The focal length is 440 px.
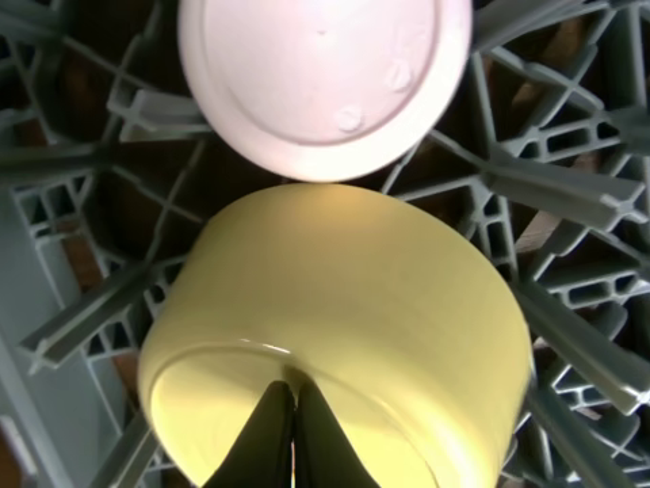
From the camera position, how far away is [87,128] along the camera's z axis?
0.187m

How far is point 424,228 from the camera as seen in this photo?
0.118m

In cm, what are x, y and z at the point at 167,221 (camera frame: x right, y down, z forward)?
(-6.8, -1.0, 18.5)

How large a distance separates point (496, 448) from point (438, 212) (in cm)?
10.5

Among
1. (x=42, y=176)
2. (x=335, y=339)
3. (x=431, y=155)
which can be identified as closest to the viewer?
(x=335, y=339)

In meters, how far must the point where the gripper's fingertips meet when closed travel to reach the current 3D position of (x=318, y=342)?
0.015

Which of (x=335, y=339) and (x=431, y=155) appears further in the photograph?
(x=431, y=155)

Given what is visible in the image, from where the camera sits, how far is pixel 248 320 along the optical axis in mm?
100

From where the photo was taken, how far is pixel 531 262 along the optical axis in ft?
0.636

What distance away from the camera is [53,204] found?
0.612ft

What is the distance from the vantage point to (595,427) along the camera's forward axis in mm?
213

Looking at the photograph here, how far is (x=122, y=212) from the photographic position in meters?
0.196

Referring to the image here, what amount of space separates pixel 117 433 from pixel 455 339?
0.190 m

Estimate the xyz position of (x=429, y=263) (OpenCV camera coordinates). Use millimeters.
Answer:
(26, 5, 114)

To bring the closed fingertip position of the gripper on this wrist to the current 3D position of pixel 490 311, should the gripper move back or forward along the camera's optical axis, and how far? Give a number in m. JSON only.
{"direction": "forward", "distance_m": 0.024}

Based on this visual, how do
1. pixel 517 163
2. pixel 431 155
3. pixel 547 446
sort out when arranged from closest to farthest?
pixel 517 163, pixel 431 155, pixel 547 446

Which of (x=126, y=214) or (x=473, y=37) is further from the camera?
(x=126, y=214)

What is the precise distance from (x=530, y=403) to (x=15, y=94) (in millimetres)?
266

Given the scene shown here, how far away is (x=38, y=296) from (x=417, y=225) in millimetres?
166

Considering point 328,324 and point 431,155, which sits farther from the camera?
point 431,155

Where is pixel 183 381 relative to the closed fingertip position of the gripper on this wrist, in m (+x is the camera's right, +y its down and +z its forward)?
(-0.029, 0.001, 0.015)

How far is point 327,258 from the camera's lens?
0.353 feet

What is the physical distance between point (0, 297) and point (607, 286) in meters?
0.249

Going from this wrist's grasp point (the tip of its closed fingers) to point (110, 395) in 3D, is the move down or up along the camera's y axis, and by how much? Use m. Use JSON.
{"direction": "down", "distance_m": 0.042}

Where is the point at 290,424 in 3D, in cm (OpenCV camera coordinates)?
(-0.6, 3.2, 7.7)

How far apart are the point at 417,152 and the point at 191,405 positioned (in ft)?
0.429

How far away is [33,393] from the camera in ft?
0.552
